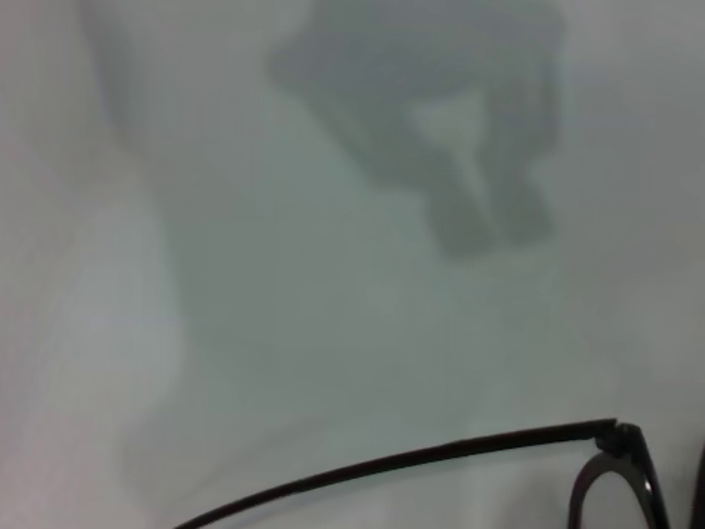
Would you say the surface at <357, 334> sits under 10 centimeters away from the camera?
No
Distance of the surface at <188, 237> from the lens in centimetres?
25.9
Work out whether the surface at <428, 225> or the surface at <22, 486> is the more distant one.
surface at <428, 225>
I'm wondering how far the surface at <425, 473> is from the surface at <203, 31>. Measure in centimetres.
14.9
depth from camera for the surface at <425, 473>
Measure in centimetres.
25.0
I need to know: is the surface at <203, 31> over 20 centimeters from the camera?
Yes
